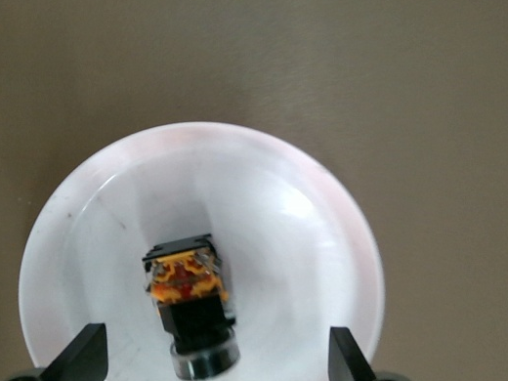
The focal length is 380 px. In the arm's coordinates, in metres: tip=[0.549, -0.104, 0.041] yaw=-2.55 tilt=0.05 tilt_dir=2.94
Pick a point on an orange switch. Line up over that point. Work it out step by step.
Orange switch: at (188, 300)
Spot straight below the gripper: (222, 314)
Error right in the image ~ -0.015 m
Error up in the image ~ 0.008 m
Image right, in the arm's axes = (cos(yaw), sin(yaw)) = (cos(-2.55), sin(-2.55)) = (-0.830, -0.558)
Image up, in the arm's axes = (-sin(yaw), cos(yaw)) = (0.558, -0.830)
Move = error right * image right + error up * image up = -0.015 * (-0.830, -0.558) + 0.008 * (0.558, -0.830) = (0.017, 0.002) m
Goal = tip + move = (0.549, -0.104) + (0.017, 0.002) = (0.566, -0.102) m
Length of the move = sqrt(0.017**2 + 0.002**2) = 0.017 m
Lined up before moving (within 0.02 m)? 0.017 < 0.02, so yes
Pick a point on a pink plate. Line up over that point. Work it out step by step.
Pink plate: at (322, 216)
Spot straight below the gripper: (222, 314)
Error right in the image ~ 0.054 m
Error up in the image ~ 0.043 m
Image right, in the arm's axes = (cos(yaw), sin(yaw)) = (cos(-2.55), sin(-2.55)) = (-0.830, -0.558)
Image up, in the arm's axes = (-sin(yaw), cos(yaw)) = (0.558, -0.830)
Move = error right * image right + error up * image up = 0.054 * (-0.830, -0.558) + 0.043 * (0.558, -0.830) = (-0.021, -0.066) m
Goal = tip + move = (0.549, -0.104) + (-0.021, -0.066) = (0.528, -0.170) m
Length of the move = sqrt((-0.021)**2 + (-0.066)**2) = 0.069 m
Lined up before moving (within 0.02 m)? 0.069 >= 0.02, so no
